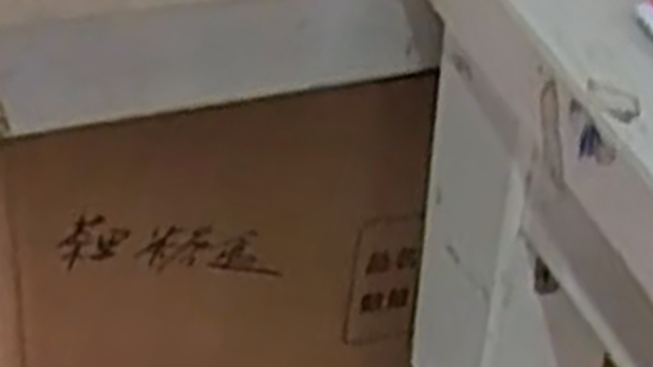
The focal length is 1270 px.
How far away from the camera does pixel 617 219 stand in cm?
27.9

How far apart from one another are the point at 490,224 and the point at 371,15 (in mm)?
73

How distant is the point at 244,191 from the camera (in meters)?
0.525

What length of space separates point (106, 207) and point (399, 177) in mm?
124

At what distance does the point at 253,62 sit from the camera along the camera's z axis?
1.271 ft

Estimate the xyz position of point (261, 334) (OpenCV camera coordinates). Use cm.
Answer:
(-3.1, 7.1, 60.1)

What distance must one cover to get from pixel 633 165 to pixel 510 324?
0.438 ft

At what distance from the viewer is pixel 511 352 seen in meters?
0.405

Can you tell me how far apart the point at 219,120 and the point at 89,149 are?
0.162 ft

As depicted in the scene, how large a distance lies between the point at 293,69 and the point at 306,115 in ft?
0.313

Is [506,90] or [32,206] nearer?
[506,90]

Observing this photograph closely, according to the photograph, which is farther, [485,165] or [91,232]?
[91,232]

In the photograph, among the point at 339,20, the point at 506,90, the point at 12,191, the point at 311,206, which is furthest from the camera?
the point at 311,206

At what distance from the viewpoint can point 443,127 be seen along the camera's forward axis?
0.389 meters

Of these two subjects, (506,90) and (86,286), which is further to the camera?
(86,286)

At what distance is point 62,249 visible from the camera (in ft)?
1.722

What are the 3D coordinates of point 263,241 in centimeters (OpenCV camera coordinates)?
(-2.7, 2.5, 55.5)

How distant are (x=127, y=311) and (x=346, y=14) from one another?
23.1 centimetres

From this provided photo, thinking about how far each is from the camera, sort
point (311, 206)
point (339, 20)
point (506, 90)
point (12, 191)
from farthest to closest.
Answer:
point (311, 206), point (12, 191), point (339, 20), point (506, 90)

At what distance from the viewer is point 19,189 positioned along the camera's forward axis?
49.4cm

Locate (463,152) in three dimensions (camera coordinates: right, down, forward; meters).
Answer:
(0.041, -0.009, 0.378)

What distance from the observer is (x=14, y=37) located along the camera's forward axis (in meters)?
0.347

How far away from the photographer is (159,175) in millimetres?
503
